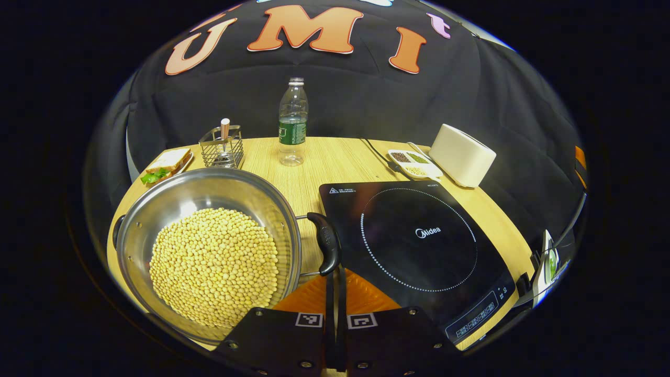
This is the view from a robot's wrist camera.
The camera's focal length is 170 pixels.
> Is the spot at 445,120 less than 0.5 m away from where the picture was taken? Reply YES or NO.
NO
> Of the spot at 325,118 and the spot at 359,203, which sits deeper in the scene?
The spot at 325,118 is the more distant one.
> which is nearer, the spot at 260,229 or the spot at 231,132
Should be the spot at 260,229.
